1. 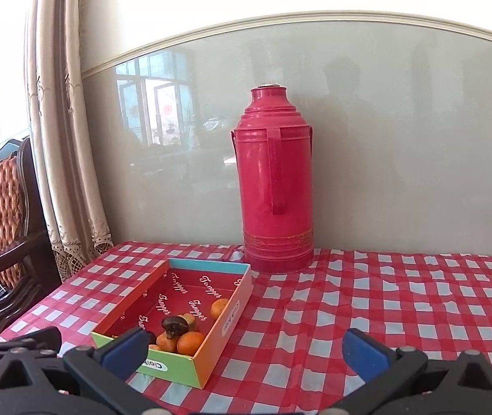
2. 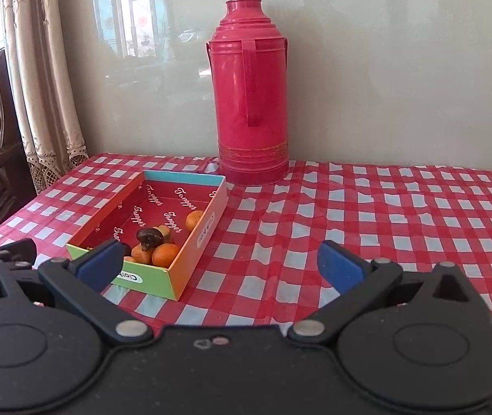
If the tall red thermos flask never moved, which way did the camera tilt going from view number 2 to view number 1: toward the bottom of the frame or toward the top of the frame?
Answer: toward the top of the frame
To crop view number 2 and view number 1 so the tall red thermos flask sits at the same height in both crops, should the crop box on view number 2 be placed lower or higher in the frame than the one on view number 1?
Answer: higher
